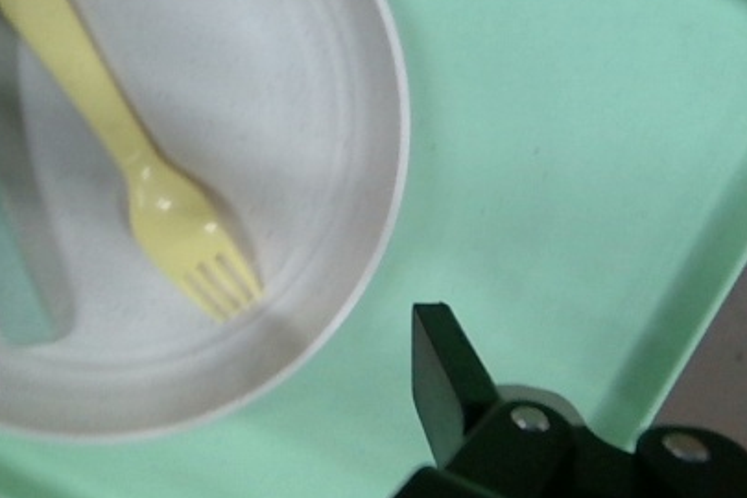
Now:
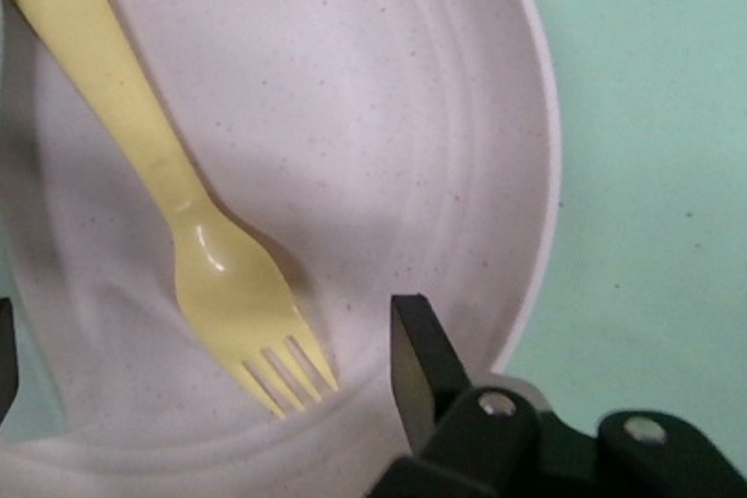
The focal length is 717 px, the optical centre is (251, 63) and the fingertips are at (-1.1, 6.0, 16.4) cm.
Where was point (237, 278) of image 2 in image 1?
[179, 212]
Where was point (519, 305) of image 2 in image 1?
[384, 220]
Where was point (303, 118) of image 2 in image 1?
[224, 87]
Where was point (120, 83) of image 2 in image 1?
[81, 66]
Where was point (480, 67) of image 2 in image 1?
[355, 41]
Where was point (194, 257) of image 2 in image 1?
[144, 196]
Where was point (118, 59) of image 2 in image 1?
[79, 49]
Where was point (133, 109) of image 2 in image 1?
[92, 86]
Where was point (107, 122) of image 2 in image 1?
[73, 95]
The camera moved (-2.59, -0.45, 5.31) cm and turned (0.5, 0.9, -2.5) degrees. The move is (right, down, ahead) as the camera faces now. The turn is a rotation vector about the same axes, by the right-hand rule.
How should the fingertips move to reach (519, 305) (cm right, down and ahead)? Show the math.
Same point in image 1: (384, 220)
Lens distortion: small
With the camera's turn undone = (384, 220) rotated by (-0.5, -0.9, 2.5) degrees = (366, 232)
Parallax in x = 366 − 519 = -153 px
Pixels from centre = 366 − 251 = 115 px
Depth = (focal length × move right − pixels from centre × move ahead) / parallax = (717 × (-2.59) − 115 × 5.31) / (-153) = (-1857.03 − 610.65) / (-153) = -2467.68 / (-153) = 16.1 cm
Right of the camera = (x − centre x) × depth / focal length = (519 − 251) × 16.1 / 717 = 6.0 cm
Down from the camera = (y − centre y) × depth / focal length = (305 − 63) × 16.1 / 717 = 5.4 cm
Offset = (right, down, depth) − fingertips = (6.0, 5.4, 16.1) − (-1.1, 6.0, 16.4) = (7.1, -0.6, -0.3) cm
Between the fingers? no
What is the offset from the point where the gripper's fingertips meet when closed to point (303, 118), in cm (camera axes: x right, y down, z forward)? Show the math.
Same point in image 1: (224, 87)
Lens distortion: small
With the camera's turn undone = (224, 87) rotated by (-0.5, -0.9, 2.5) degrees = (212, 92)
Parallax in x = 212 − 303 = -91 px
Pixels from centre = 212 − 251 = -39 px
Depth = (focal length × move right − pixels from centre × move ahead) / parallax = (717 × (-2.59) − (-39) × 5.31) / (-91) = (-1857.03 − (-207.09)) / (-91) = -1649.94 / (-91) = 18.1 cm
Right of the camera = (x − centre x) × depth / focal length = (303 − 251) × 18.1 / 717 = 1.3 cm
Down from the camera = (y − centre y) × depth / focal length = (118 − 63) × 18.1 / 717 = 1.4 cm
Offset = (right, down, depth) − fingertips = (1.3, 1.4, 18.1) − (-1.1, 6.0, 16.4) = (2.4, -4.6, 1.7) cm
Between the fingers? no
